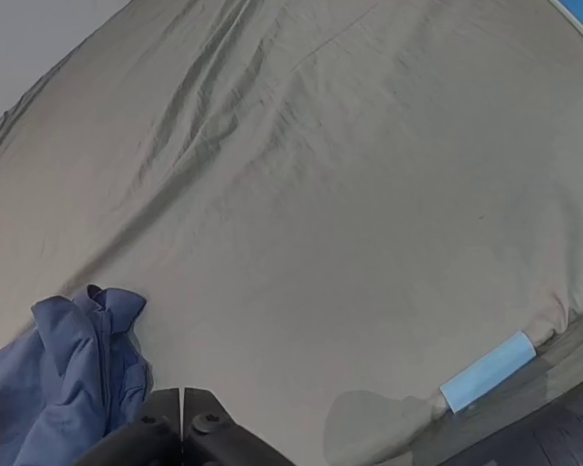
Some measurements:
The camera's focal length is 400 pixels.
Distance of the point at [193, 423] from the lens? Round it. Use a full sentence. Relative to the camera, the point at [193, 423] sits at a depth of 8 centimeters.
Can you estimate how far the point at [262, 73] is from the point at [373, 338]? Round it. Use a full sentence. The vector from the point at [373, 338] to the point at [262, 73] has a length of 33 centimeters.
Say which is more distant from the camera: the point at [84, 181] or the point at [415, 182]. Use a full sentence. Comparing the point at [84, 181] with the point at [415, 182], the object at greater depth is the point at [84, 181].
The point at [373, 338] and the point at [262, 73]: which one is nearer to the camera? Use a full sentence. Between the point at [373, 338] and the point at [262, 73], the one more in the foreground is the point at [373, 338].
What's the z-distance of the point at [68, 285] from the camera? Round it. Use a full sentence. In this image, the depth of the point at [68, 285] is roughly 38 centimeters.
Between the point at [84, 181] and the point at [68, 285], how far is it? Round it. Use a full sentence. The distance from the point at [68, 285] to the point at [84, 181] is 20 centimeters.
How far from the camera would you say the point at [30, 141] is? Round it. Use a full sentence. The point at [30, 141] is at a depth of 82 centimeters.
